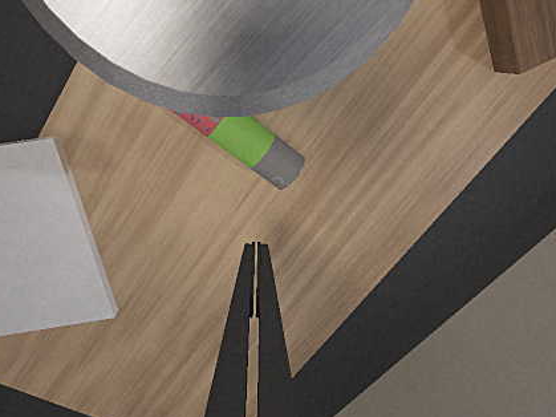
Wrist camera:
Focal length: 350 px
Question: Depth reading at the spot at (13, 152)?
Answer: approximately 159 mm

Question: What is the Euclidean distance between the spot at (382, 140) and the battery at (251, 146)?
Answer: approximately 75 mm

Question: Is the battery at (251, 146) farther from the camera than the spot at (4, 275)?
Answer: nope

Question: How far away does the spot at (382, 140) sit from the point where this was shot?
Answer: approximately 186 mm

Question: please estimate depth for the spot at (418, 148)
Answer: approximately 190 mm

Question: Quick one: depth of the spot at (43, 294)?
Answer: approximately 195 mm

Question: Depth estimate for the spot at (426, 241), please.
Answer: approximately 221 mm

